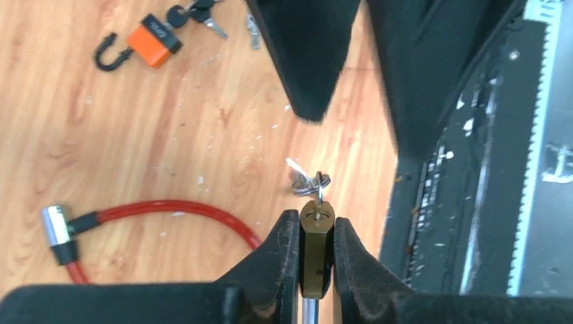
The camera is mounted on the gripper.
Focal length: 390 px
Operator: Tell me the distance from the viewpoint to the surface at <322, 70>.
Robot: 0.154 meters
Operator: Quick check: how far is the surface at <27, 15> from the surface at <322, 70>?
Robot: 0.445 meters
Operator: depth from camera for the surface at <553, 46>
Robot: 0.454 meters
